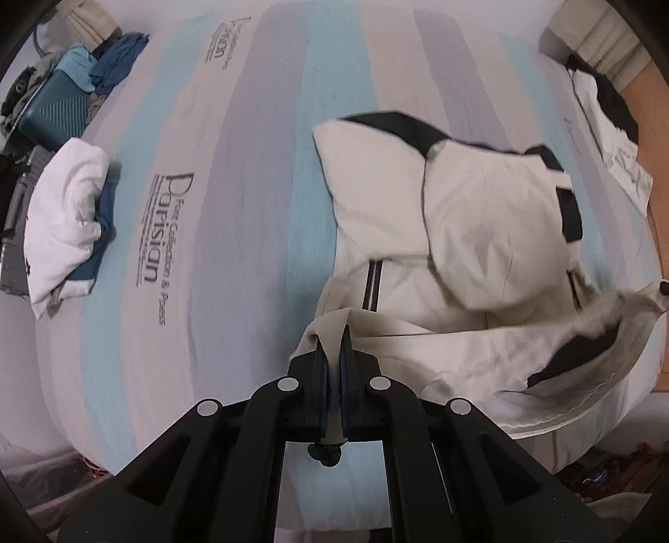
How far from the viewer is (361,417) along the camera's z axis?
0.205ft

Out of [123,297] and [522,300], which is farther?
[123,297]

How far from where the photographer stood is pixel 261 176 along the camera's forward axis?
356 millimetres

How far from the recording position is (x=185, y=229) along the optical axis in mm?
340

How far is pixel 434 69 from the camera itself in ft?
1.35

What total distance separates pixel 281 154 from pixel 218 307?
0.25m

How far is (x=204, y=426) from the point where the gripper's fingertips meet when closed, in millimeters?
86

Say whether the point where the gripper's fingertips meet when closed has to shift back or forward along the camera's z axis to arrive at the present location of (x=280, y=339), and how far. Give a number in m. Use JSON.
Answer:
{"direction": "forward", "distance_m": 0.175}

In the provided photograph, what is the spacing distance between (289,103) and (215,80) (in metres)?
0.21

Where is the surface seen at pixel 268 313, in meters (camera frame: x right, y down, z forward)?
(-0.080, 0.049, 0.312)

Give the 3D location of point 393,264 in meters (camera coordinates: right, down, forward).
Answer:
(0.078, -0.014, 0.322)

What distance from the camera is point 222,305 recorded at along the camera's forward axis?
1.018 feet

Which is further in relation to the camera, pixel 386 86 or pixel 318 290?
pixel 386 86

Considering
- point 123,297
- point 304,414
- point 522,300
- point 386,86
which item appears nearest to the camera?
point 304,414

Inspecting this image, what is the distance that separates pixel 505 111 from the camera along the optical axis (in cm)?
39.8

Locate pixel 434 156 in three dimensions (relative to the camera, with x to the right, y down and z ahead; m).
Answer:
(0.148, -0.172, 0.325)

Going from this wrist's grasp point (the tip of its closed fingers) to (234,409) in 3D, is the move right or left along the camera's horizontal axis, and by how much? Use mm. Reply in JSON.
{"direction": "left", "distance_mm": 29}

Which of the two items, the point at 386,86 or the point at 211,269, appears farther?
the point at 386,86

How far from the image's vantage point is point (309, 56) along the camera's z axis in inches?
16.22

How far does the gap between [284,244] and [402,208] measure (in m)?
0.17

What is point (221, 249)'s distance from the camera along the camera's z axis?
1.092ft

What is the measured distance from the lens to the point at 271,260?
12.99 inches

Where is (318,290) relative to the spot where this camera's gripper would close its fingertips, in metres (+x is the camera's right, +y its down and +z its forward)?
(-0.017, -0.015, 0.190)

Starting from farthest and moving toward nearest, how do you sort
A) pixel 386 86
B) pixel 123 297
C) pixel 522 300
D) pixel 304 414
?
pixel 386 86 > pixel 123 297 > pixel 522 300 > pixel 304 414

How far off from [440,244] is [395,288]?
3.19 inches

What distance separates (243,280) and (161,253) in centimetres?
15.3

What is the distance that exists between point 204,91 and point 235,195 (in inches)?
12.21
